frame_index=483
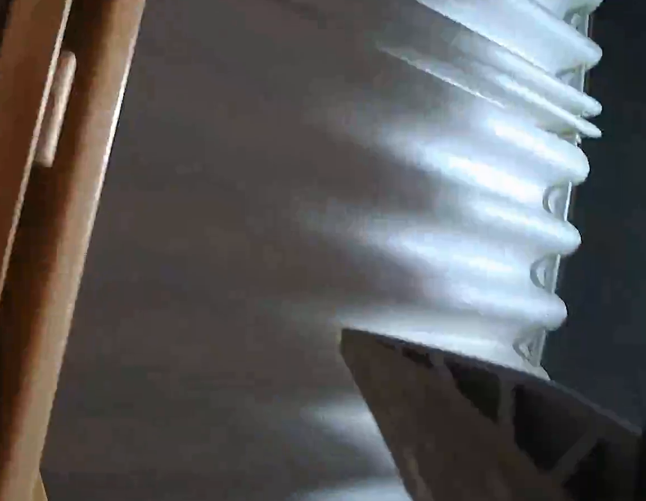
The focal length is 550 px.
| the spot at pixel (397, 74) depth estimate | 1.4 m |
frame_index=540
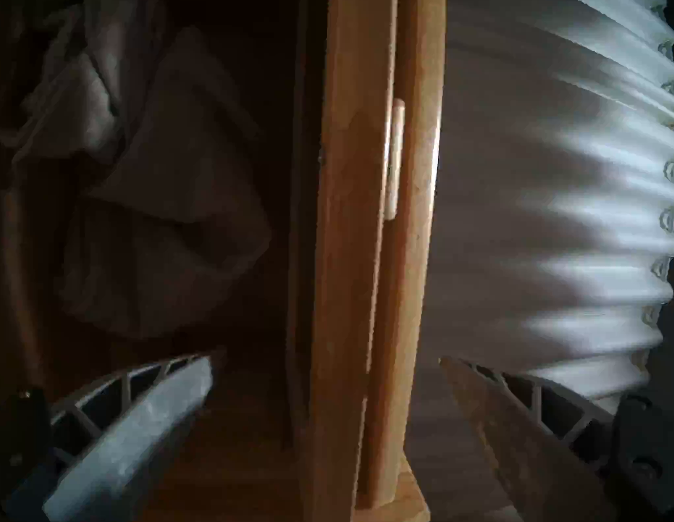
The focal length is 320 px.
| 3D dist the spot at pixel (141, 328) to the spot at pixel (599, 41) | 1.6 m |
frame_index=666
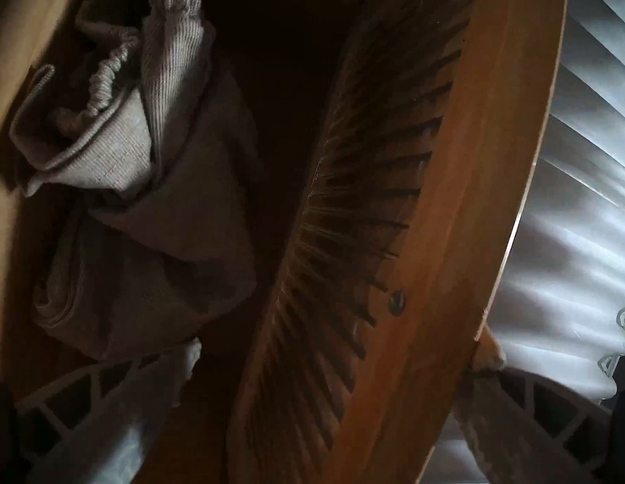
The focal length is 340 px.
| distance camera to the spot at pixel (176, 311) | 0.2 m |
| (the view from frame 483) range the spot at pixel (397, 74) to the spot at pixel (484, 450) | 1.4 m |
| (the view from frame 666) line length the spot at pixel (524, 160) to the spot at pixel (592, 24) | 1.7 m |
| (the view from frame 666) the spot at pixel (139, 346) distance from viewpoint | 0.2 m |
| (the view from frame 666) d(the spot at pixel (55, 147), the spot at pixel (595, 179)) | 1.6 m |
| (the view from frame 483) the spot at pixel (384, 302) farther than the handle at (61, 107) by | 1.3 m |
